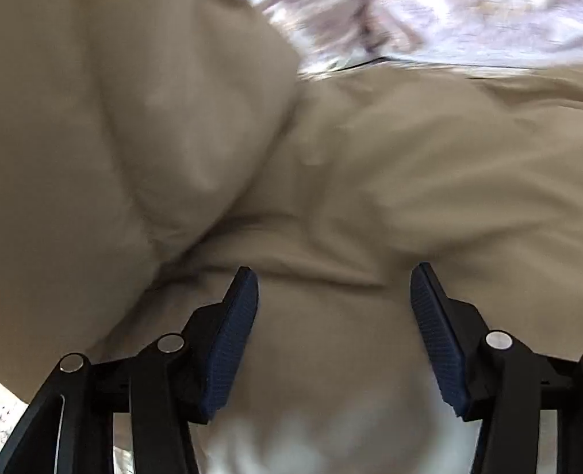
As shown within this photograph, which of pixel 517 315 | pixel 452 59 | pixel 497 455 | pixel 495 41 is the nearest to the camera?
pixel 497 455

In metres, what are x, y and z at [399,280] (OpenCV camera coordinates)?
(0.037, 0.016, 0.117)

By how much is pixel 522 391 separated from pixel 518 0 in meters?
0.42

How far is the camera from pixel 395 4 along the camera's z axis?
34.7 centimetres

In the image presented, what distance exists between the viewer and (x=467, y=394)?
0.06 m

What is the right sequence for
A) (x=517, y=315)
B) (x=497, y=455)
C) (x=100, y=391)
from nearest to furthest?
1. (x=497, y=455)
2. (x=100, y=391)
3. (x=517, y=315)

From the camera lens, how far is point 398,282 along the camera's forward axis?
0.384 ft

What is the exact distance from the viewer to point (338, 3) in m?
0.36

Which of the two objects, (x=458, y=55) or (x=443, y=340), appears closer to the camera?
(x=443, y=340)

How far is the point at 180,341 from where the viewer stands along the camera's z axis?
81mm

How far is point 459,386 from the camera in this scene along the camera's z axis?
0.226ft

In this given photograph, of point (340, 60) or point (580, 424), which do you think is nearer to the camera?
point (580, 424)

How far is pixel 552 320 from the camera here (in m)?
0.09

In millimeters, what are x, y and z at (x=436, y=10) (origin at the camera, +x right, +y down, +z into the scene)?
(164, -259, 324)

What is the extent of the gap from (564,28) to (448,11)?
0.484 feet

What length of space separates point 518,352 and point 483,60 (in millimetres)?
391

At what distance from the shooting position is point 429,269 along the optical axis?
104 millimetres

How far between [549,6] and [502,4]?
0.06 m

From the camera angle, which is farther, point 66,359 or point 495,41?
point 495,41

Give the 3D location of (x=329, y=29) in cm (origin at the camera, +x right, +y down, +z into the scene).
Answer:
(4.1, -24.8, 37.3)

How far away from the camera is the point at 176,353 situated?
78mm

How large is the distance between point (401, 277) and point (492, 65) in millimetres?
356

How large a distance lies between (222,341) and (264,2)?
423 mm
